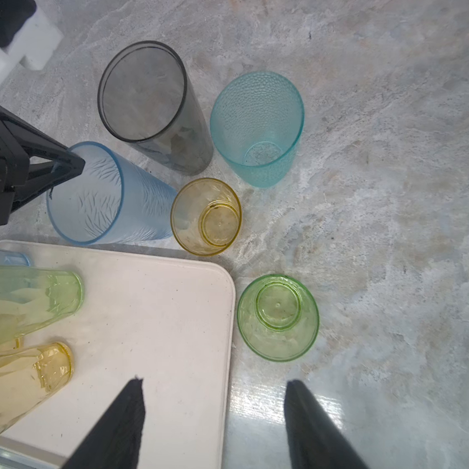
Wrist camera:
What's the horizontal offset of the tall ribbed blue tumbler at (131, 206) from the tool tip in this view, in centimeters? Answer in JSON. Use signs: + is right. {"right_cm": -7.8}
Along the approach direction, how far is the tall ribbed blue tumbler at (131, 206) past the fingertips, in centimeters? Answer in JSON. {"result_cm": 16.8}
